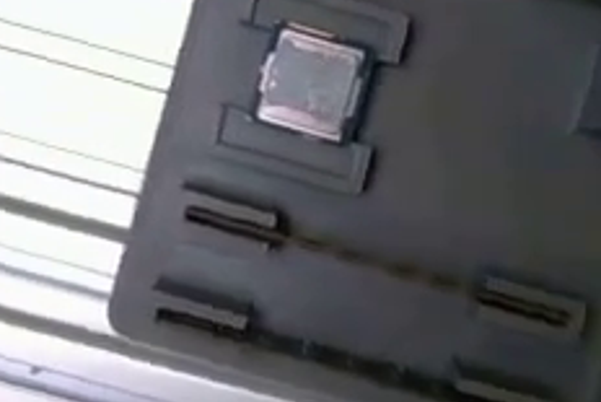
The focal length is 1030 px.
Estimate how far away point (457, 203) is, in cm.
36.4
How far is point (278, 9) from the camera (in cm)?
35.4
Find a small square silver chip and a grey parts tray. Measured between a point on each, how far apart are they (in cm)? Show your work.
Small square silver chip: pixel (314, 71), depth ≈ 35.2 cm
Grey parts tray: pixel (384, 219), depth ≈ 36.4 cm
Gap in the image plane ≈ 5.7 cm
Depth gap = 36.4 - 35.2 = 1.2 cm
Straight-line distance = √(gap in the image plane² + depth gap²) = √(5.7² + 1.2²) = 5.8 cm
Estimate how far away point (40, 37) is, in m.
0.371
